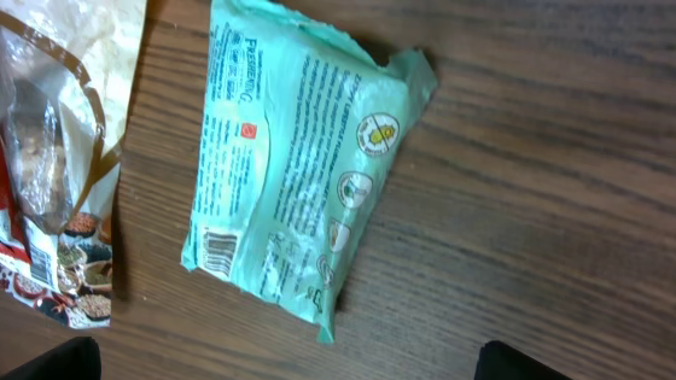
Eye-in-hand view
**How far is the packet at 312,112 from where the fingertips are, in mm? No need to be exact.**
About 70 mm.

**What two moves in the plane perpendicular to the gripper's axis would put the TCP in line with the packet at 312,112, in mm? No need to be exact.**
6 mm to the right / 50 mm up.

